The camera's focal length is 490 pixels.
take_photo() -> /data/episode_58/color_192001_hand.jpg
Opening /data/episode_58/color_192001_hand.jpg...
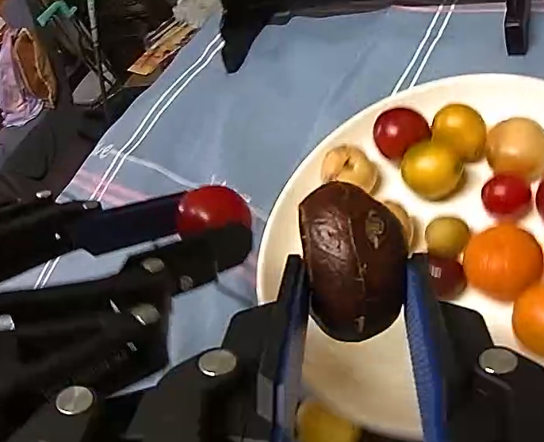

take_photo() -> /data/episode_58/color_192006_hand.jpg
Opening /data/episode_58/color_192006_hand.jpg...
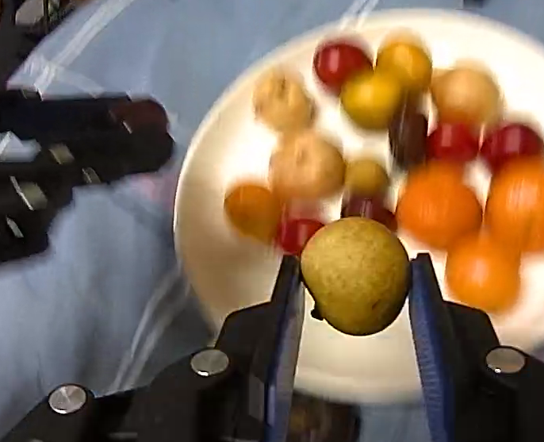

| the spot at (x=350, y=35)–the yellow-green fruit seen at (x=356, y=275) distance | 262 mm. |
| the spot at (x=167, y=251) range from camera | 320 mm. |
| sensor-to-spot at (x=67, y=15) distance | 1748 mm. |
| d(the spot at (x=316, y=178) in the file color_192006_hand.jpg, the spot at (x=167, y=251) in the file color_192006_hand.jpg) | 114 mm. |
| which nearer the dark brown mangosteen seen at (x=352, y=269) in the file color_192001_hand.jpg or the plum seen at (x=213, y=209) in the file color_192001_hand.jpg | The dark brown mangosteen. |
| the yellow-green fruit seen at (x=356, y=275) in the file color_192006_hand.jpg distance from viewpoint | 113 mm. |
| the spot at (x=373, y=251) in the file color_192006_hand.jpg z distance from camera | 114 mm. |
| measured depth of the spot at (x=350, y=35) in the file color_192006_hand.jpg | 328 mm. |
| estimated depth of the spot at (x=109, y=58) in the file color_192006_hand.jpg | 467 mm. |
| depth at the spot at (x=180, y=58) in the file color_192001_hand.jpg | 641 mm. |
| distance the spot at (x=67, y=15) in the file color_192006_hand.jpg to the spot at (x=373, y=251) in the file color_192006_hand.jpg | 2026 mm. |
